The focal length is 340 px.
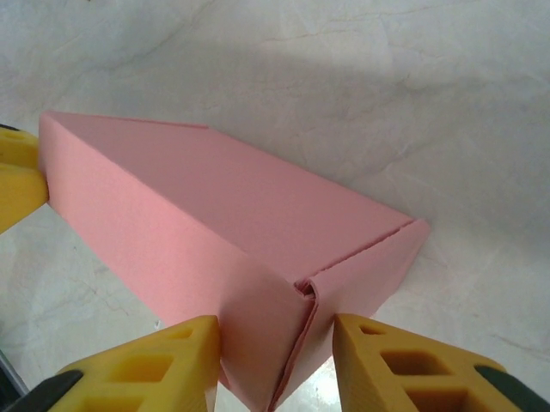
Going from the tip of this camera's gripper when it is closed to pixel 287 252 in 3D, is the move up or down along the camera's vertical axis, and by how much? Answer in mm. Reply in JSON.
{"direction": "up", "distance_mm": 23}

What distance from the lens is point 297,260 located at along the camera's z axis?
8.6 centimetres

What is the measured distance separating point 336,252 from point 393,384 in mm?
42

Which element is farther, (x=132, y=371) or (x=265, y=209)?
(x=265, y=209)

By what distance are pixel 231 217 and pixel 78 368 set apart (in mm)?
52

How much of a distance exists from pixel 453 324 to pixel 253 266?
11.8 centimetres

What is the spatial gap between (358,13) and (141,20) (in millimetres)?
203

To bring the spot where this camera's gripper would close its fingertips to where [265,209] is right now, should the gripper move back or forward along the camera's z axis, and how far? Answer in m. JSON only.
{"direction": "forward", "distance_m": 0.021}

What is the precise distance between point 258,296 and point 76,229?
0.334 ft

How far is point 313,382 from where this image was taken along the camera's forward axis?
7.39 inches

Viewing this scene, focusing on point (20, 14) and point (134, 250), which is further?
point (20, 14)

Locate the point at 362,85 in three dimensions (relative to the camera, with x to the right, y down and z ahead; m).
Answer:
(0.049, -0.066, 0.181)

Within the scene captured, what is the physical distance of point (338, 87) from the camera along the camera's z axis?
18.8cm

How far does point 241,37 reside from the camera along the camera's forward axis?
229mm

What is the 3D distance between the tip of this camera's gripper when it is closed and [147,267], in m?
0.049

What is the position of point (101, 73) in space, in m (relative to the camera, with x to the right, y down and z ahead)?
(-0.162, -0.129, 0.321)

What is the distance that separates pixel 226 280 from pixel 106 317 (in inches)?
10.23

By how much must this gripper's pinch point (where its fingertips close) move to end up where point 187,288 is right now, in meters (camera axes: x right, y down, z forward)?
(-0.026, -0.011, 0.007)

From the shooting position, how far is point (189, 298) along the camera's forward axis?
0.328 ft

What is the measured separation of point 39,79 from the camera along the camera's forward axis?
394mm

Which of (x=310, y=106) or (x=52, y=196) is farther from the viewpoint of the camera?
(x=310, y=106)

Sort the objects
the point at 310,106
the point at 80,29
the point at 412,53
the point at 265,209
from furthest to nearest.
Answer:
the point at 80,29 → the point at 310,106 → the point at 412,53 → the point at 265,209

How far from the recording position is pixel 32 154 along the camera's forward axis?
0.177 meters

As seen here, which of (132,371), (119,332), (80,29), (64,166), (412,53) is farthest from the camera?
(80,29)

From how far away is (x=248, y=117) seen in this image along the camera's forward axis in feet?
0.728

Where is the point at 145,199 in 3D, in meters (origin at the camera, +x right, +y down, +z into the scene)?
(-0.040, -0.002, 0.107)

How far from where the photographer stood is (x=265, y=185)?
0.455ft
